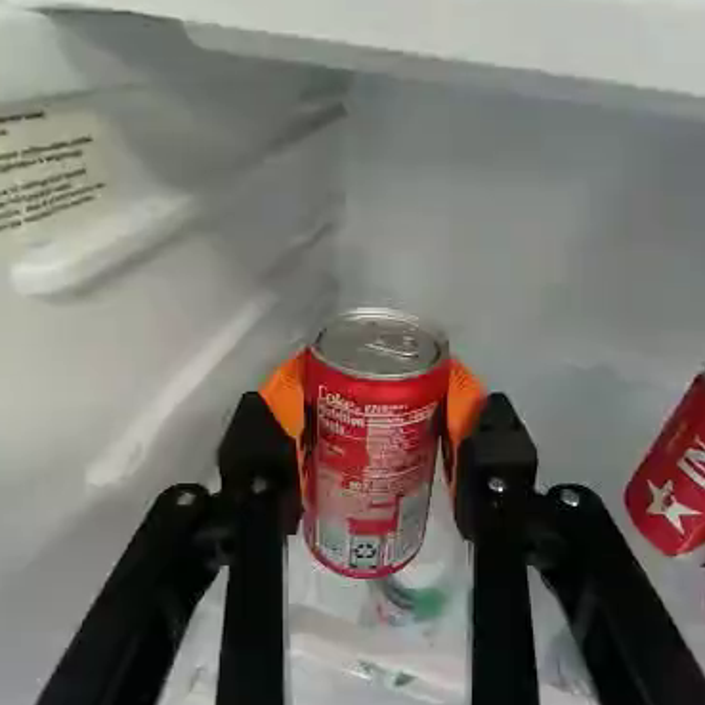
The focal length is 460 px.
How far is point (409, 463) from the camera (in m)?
0.177
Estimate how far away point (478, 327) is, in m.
0.429
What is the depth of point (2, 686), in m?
0.144
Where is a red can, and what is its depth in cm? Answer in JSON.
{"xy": [373, 446], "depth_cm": 17.0}
